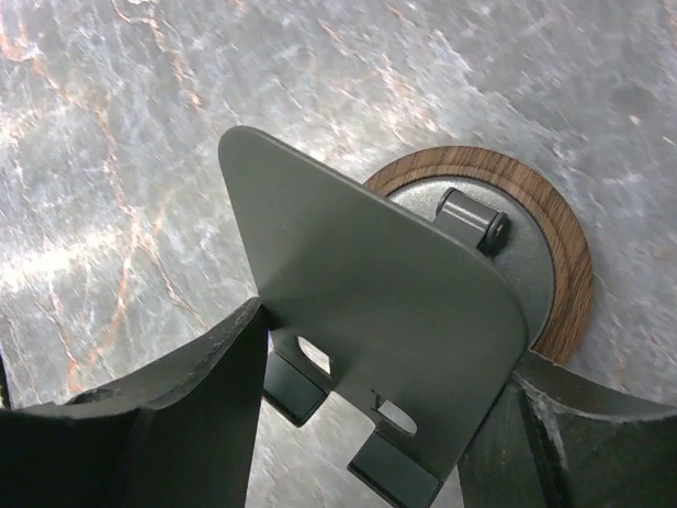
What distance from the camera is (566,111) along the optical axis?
0.162m

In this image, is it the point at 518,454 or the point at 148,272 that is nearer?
the point at 518,454

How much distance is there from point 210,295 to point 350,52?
0.381 feet

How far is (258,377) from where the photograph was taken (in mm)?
130

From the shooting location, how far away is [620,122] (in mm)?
157

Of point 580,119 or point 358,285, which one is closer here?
point 358,285

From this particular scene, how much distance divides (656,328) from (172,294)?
189 mm

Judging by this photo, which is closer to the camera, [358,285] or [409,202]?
[358,285]

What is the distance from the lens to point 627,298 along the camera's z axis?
0.511 feet

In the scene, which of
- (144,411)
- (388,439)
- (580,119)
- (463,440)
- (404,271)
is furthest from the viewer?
(580,119)

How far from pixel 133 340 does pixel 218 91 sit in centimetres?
11.7

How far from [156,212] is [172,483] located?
16.3 cm

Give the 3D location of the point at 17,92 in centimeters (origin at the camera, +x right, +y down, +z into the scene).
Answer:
(-16.0, -8.1, 24.2)

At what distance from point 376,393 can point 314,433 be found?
0.249ft

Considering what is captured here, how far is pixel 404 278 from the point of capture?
88 mm

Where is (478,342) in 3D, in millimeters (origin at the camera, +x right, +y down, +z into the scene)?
(26, 16, 87)

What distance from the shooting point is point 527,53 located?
0.546 ft

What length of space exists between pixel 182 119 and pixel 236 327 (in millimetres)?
130

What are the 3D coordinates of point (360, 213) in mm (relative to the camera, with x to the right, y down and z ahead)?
(4, -7, 85)

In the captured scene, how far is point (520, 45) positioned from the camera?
167 millimetres

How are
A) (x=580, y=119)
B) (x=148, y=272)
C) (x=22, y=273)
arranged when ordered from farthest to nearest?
1. (x=22, y=273)
2. (x=148, y=272)
3. (x=580, y=119)

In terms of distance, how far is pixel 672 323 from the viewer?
0.152m

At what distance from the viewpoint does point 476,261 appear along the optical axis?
2.95 inches
